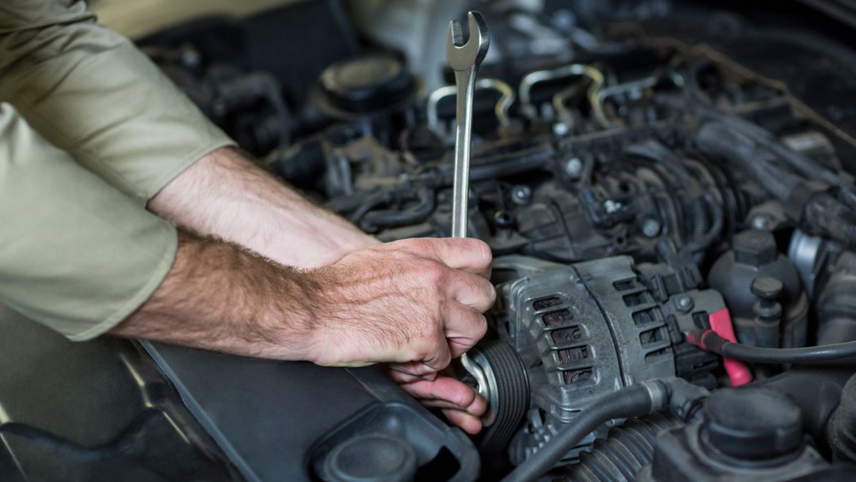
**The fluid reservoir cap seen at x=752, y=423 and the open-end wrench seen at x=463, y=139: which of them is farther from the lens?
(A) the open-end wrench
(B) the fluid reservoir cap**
A

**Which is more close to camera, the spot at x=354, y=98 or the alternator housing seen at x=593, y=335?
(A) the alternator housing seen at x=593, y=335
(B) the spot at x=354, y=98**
A

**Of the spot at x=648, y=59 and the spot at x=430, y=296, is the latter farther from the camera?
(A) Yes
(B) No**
B

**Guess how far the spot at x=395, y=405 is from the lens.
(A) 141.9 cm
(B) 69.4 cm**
B

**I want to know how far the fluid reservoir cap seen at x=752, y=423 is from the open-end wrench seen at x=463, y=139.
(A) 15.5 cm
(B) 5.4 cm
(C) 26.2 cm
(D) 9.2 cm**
C

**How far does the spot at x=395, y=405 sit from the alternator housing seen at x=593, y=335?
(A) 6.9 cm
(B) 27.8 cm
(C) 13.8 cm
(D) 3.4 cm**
C

